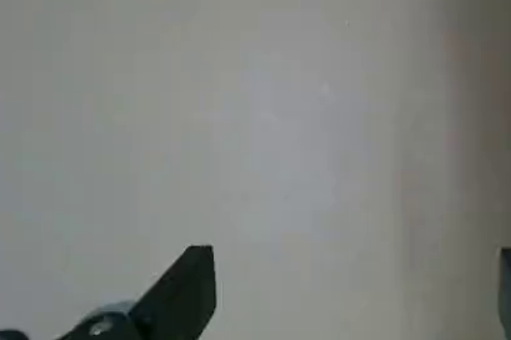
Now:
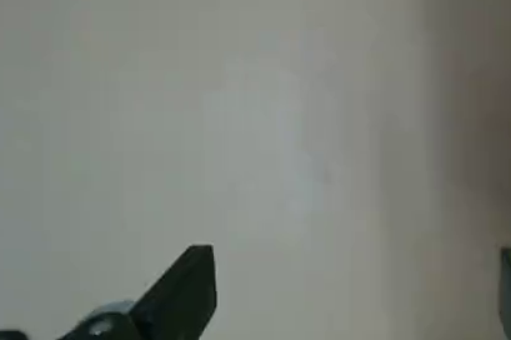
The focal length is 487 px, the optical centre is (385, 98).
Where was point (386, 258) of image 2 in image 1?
[400, 254]
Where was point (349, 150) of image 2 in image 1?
[365, 146]
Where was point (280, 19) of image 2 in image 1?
[299, 14]
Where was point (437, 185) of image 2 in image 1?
[453, 182]
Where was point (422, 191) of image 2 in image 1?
[438, 188]
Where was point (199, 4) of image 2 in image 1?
out of view
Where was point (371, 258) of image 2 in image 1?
[385, 254]
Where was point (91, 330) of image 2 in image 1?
on the gripper
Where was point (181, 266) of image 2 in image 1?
on the gripper
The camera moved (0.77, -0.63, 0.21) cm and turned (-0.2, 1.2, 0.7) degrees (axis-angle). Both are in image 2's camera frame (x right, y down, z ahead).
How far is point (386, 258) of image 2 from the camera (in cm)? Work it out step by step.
In image 1: (400, 254)
Lens distortion: small
With the camera's turn undone = (400, 254) rotated by (0.2, -1.2, -0.7) degrees = (392, 252)
Disparity in x = 392 - 386 = 6 px, too small to triangulate
Depth ≈ 59.9 cm
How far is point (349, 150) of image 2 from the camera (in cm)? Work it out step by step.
In image 1: (365, 146)
Lens distortion: small
With the camera's turn undone = (365, 146) rotated by (0.2, -1.2, -0.7) degrees = (355, 145)
Disparity in x = 355 - 349 = 6 px, too small to triangulate
Depth ≈ 57.4 cm
